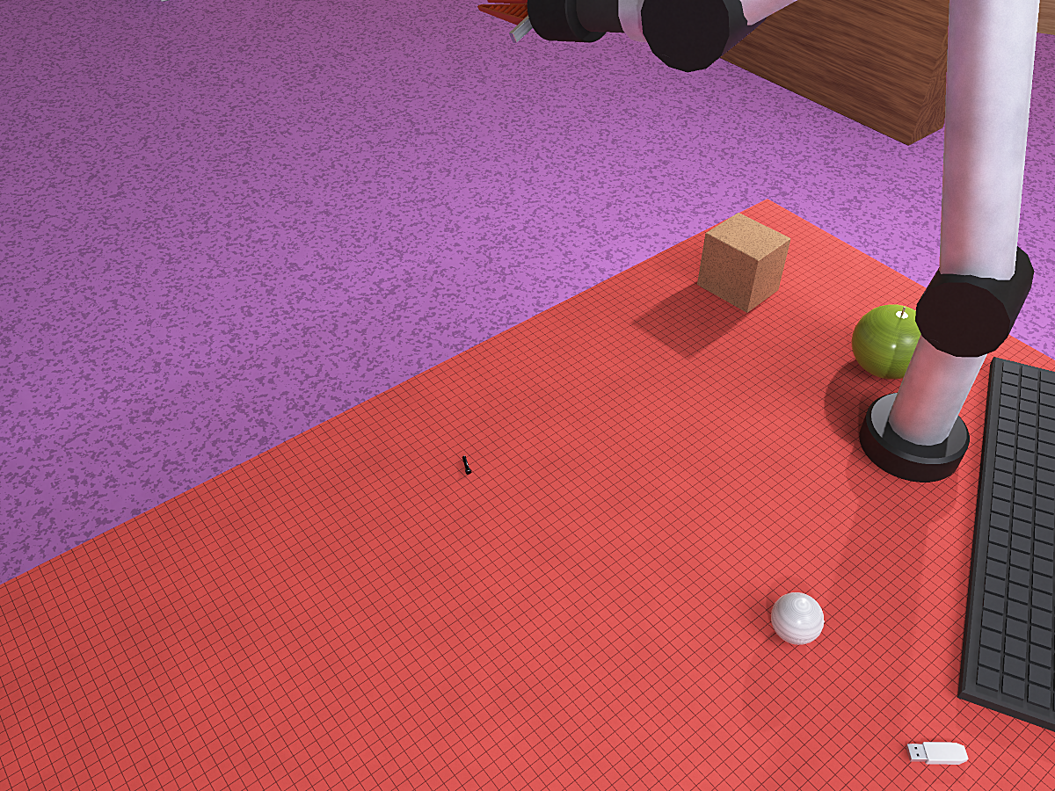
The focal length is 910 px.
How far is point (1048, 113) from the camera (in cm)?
274.1
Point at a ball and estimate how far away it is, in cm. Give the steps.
Location: (797, 618)
Endpoints: (771, 618), (823, 618)
Apparent span = 823 - 771 = 52 px
Real span ≈ 4.1 cm
Distance = focal length · real span / apparent span = 910 · 4.1 / 52 = 71.7 cm
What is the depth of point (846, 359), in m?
1.025
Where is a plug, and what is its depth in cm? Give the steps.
Location: (937, 753)
Endpoints: (907, 753), (965, 753)
Apparent span = 965 - 907 = 58 px
Real span ≈ 4.4 cm
Distance = focal length · real span / apparent span = 910 · 4.4 / 58 = 69.0 cm
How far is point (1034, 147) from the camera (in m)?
2.599
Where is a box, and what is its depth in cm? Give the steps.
Location: (743, 261)
Endpoints: (722, 299), (761, 223)
Apparent span = √((761 - 722)² + (299 - 223)²) = 85 px
Real span ≈ 9.9 cm
Distance = focal length · real span / apparent span = 910 · 9.9 / 85 = 106.0 cm
